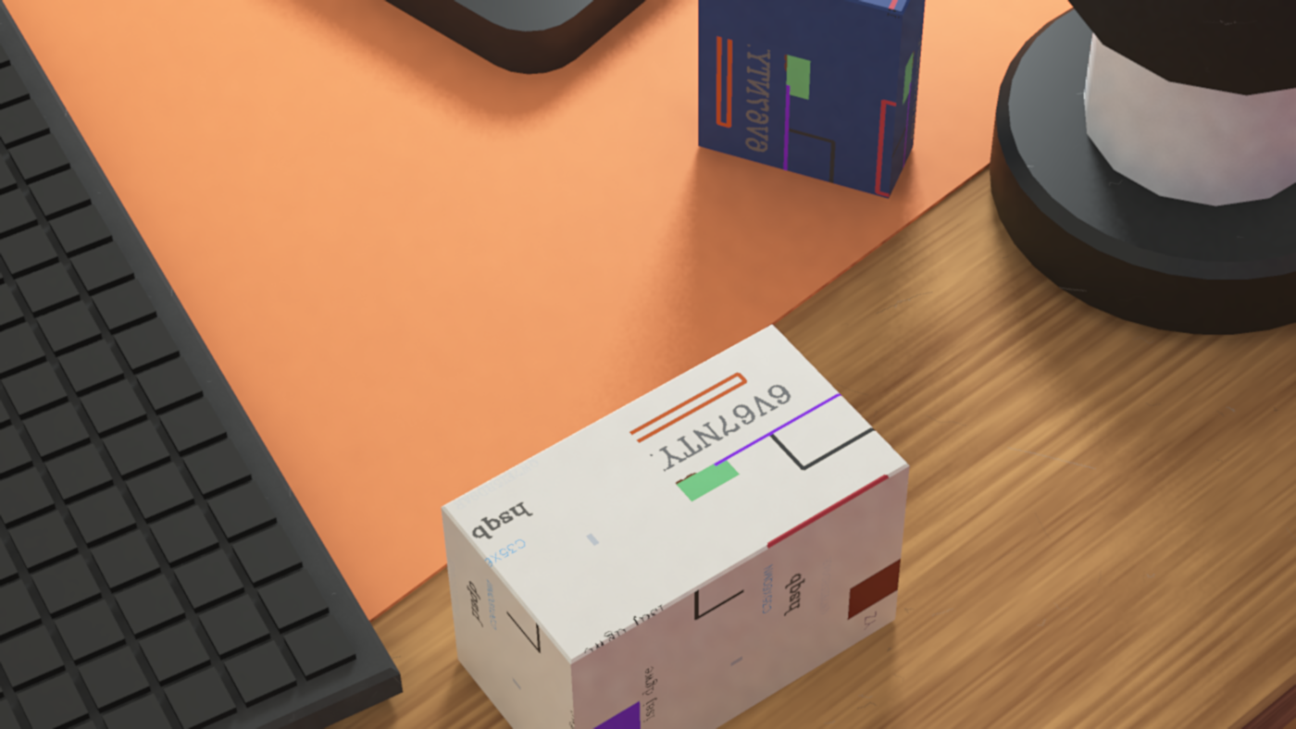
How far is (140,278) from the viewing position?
94.0 cm

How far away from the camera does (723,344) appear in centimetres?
93.7

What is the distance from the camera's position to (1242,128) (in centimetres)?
90.0

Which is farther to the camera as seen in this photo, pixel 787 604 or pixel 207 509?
pixel 207 509

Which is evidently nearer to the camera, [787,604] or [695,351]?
[787,604]

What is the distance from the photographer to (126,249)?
0.948m

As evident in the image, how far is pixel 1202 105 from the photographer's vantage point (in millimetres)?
895

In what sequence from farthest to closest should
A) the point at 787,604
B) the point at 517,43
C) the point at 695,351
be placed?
the point at 517,43
the point at 695,351
the point at 787,604

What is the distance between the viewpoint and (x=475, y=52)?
1.025m

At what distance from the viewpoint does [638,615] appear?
2.549ft

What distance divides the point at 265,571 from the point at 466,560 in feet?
0.276

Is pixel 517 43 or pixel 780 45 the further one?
pixel 517 43

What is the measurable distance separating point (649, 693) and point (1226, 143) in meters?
0.262

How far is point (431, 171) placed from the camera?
98.8 centimetres

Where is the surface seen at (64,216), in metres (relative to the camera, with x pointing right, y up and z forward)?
(-0.194, 0.049, 0.954)

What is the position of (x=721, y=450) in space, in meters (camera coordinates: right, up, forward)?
(0.021, -0.024, 0.813)

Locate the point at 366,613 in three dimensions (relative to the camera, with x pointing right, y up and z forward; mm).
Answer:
(-85, -75, 870)

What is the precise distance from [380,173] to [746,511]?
0.812ft

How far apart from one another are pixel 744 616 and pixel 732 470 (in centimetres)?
4.1

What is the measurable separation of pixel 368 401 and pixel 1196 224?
0.890 ft

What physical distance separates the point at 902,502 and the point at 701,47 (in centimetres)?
20.6

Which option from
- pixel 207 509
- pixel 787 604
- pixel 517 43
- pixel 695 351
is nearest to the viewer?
pixel 787 604

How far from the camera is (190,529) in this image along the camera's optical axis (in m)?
0.870
